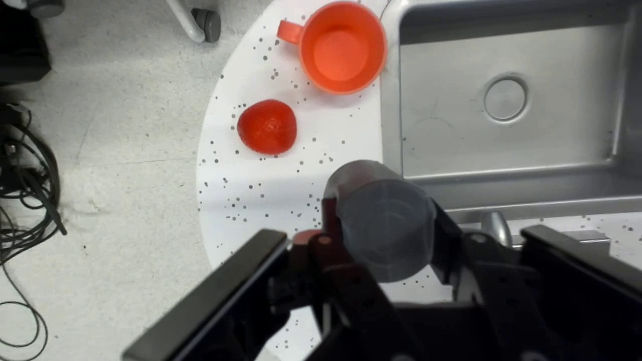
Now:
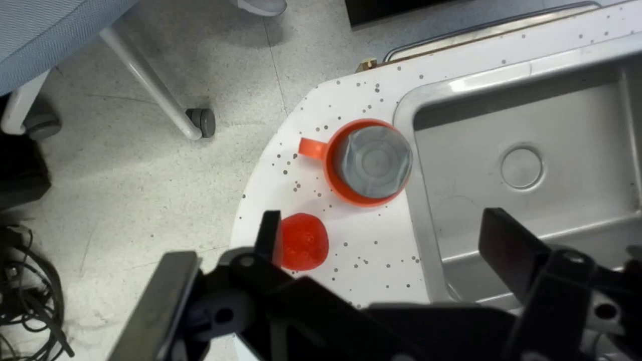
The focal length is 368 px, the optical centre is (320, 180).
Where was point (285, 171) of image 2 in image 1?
[265, 57]
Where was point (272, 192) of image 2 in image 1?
[249, 76]
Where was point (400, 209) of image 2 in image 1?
[372, 113]
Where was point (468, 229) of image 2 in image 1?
[439, 153]
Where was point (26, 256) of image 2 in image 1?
[24, 136]
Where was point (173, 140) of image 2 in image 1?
[177, 40]
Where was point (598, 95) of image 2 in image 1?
[601, 35]
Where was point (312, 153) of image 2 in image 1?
[291, 36]
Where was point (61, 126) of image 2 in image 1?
[64, 7]
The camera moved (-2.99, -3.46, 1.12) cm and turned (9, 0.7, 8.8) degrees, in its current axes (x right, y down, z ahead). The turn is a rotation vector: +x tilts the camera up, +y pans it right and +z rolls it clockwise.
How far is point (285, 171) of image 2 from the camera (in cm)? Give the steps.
In image 1: (265, 57)
Lens distortion: small
With the camera's turn undone = (265, 57) rotated by (-9, -0.7, -8.8) degrees = (249, 128)
Parallax in y = 128 - 171 = -43 px
Pixels from centre = 128 - 180 = -52 px
Depth = (focal length · move down - pixels from centre · move ahead) / parallax = (368 · (-3.46) - (-52) · 1.12) / (-43) = (-1273.28 - (-58.24)) / (-43) = -1215.04 / (-43) = 28.3 cm
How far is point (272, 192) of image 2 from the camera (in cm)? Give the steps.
In image 1: (249, 76)
Lens distortion: small
With the camera's turn undone = (249, 76) rotated by (-9, -0.7, -8.8) degrees = (236, 148)
Parallax in y = 148 - 192 = -44 px
Pixels from centre = 148 - 180 = -32 px
Depth = (focal length · move down - pixels from centre · move ahead) / parallax = (368 · (-3.46) - (-32) · 1.12) / (-44) = (-1273.28 - (-35.84)) / (-44) = -1237.44 / (-44) = 28.1 cm
